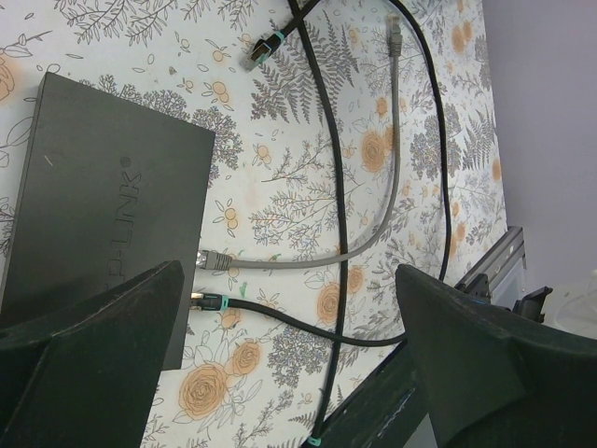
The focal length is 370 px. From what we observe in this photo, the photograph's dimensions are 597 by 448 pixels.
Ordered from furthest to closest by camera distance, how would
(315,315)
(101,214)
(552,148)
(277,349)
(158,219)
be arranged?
(552,148), (315,315), (277,349), (158,219), (101,214)

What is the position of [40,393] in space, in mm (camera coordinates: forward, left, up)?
(67, 46, -31)

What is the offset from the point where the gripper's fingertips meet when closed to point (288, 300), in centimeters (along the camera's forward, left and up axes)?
(17.9, 0.1, -4.7)

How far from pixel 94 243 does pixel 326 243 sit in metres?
0.21

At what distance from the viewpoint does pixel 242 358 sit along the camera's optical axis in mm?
297

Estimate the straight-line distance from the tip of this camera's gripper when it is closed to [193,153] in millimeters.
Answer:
126

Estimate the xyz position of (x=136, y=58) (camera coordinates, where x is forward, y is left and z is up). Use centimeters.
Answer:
(23.6, 10.1, 11.0)

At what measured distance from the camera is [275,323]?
0.32 m

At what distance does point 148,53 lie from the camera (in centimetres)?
24.1

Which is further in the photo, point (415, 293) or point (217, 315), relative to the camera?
point (217, 315)

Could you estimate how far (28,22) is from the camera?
0.20m

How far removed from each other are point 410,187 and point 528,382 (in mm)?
415

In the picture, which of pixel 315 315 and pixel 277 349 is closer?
pixel 277 349

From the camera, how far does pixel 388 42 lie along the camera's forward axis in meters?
0.42

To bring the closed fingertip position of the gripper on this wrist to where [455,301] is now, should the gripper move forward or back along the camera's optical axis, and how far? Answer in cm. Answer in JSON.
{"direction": "back", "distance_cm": 4.9}

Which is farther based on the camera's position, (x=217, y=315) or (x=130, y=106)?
(x=217, y=315)

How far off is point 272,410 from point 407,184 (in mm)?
299

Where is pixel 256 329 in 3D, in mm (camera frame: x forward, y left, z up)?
(305, 29, -85)

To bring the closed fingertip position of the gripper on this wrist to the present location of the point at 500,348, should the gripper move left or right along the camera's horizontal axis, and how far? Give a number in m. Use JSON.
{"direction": "right", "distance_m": 0.044}

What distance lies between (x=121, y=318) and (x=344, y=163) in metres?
0.31

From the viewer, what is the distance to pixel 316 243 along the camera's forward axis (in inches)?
13.76

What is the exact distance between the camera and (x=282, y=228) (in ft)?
1.05

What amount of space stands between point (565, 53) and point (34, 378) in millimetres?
764

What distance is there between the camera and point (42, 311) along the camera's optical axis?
0.18 meters

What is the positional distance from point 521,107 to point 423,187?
327 mm

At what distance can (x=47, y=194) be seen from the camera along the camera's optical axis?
184 millimetres

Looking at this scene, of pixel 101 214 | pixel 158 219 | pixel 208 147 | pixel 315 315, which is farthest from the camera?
pixel 315 315
